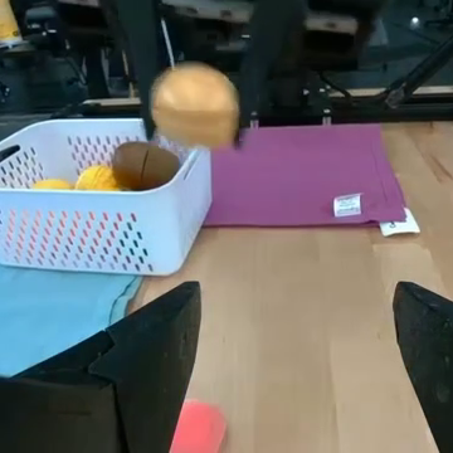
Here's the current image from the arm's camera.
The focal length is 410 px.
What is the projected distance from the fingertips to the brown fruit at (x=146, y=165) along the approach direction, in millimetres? 275 millimetres.
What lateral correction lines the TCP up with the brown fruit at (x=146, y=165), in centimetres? 11.8 centimetres left.
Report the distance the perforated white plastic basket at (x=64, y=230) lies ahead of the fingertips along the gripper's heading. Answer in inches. 7.7 inches.
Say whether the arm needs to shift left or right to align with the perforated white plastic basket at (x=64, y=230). Left.
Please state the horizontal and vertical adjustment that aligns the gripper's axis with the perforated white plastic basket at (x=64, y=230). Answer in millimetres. 162 millimetres left and 51 millimetres down.
